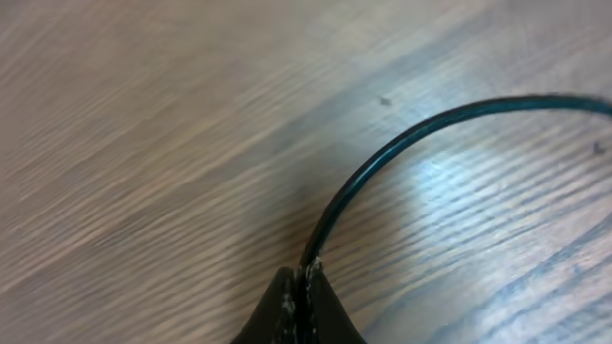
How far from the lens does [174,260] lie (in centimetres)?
16.5

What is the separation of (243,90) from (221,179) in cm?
4.6

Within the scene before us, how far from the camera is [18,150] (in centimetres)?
19.2

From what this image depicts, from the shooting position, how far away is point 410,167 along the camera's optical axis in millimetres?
143

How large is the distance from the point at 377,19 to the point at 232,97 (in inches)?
3.15

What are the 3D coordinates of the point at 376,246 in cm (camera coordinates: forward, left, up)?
(14.4, -3.2, -3.3)

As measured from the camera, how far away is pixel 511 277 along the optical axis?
13.1cm

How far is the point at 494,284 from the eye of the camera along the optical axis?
0.13 metres

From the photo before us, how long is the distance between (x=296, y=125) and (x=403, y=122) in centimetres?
5.0

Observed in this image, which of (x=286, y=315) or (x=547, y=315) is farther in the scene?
(x=547, y=315)

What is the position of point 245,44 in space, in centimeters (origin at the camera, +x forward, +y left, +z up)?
(16.4, 3.1, 6.5)

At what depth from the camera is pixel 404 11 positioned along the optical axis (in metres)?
0.15

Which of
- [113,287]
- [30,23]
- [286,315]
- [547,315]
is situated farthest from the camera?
[30,23]

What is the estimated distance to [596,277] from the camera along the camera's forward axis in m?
0.12

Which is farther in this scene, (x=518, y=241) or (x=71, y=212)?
(x=71, y=212)

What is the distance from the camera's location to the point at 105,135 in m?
0.18

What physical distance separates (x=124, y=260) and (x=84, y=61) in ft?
0.38
